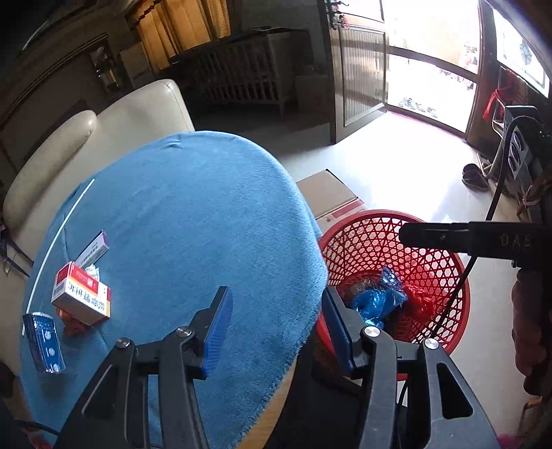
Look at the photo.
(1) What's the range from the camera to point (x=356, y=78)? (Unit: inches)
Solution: I'd estimate 43.7in.
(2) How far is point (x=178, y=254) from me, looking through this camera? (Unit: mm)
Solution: It's 245mm away.
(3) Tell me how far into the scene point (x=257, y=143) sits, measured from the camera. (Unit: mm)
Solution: Point (x=257, y=143) sits about 1538mm away.
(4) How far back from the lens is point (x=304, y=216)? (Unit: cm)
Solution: Its depth is about 24.8cm.
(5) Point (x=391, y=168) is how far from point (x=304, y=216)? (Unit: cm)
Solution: About 123.5cm.
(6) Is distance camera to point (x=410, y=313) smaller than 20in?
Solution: yes
